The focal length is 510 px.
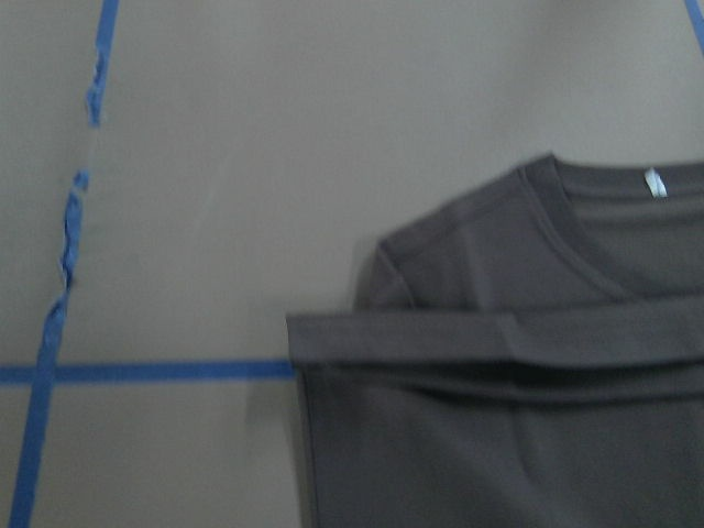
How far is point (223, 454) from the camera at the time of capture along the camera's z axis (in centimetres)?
23.9

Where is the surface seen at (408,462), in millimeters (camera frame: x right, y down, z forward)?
(27, 93, 243)

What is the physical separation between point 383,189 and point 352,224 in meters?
0.029

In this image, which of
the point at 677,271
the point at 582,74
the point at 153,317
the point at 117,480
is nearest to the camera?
the point at 117,480

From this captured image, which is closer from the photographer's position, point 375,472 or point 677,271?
point 375,472

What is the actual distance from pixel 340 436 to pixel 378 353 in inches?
1.71

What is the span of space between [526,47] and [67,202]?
0.296 meters

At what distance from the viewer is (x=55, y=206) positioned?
0.909ft

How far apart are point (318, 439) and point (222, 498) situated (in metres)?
0.050

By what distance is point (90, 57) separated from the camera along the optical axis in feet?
1.023

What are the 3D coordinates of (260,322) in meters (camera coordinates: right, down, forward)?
(-0.047, 0.029, 0.262)

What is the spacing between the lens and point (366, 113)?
0.311 metres

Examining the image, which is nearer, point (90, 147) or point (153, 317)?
point (153, 317)

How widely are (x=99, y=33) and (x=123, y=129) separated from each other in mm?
74

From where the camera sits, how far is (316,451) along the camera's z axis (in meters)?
0.242

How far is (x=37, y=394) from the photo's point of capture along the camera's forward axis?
0.243 metres

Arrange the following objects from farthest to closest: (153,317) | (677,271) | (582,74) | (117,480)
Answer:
(582,74)
(677,271)
(153,317)
(117,480)

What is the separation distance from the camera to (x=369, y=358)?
0.834 feet

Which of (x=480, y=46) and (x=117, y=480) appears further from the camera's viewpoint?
(x=480, y=46)

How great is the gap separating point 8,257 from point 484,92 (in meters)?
0.288

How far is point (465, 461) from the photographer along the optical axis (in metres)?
0.245

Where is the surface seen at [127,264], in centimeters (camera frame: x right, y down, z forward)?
(-11.8, -0.1, 26.8)

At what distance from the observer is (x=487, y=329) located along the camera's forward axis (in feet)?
0.877
